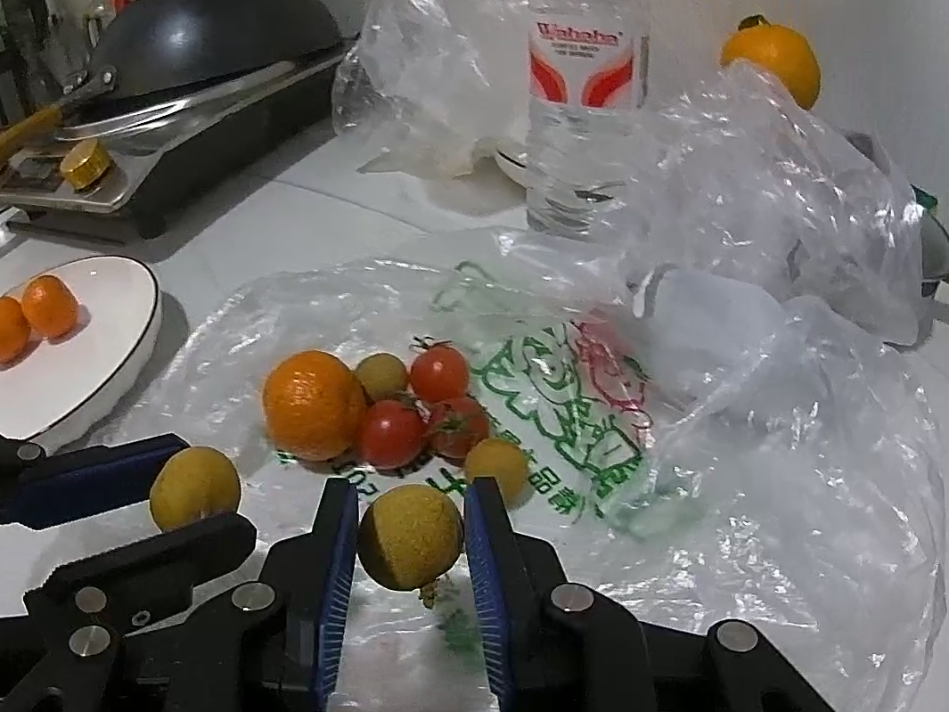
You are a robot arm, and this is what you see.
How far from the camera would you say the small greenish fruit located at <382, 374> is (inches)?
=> 9.5 inches
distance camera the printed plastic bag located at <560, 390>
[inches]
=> 9.4 inches
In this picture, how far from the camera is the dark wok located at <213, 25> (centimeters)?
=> 44.1 centimeters
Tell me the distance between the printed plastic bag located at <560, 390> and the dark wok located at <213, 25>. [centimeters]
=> 46.5 centimeters
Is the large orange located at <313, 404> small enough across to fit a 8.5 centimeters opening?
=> yes
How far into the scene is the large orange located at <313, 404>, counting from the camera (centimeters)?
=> 21.1 centimeters
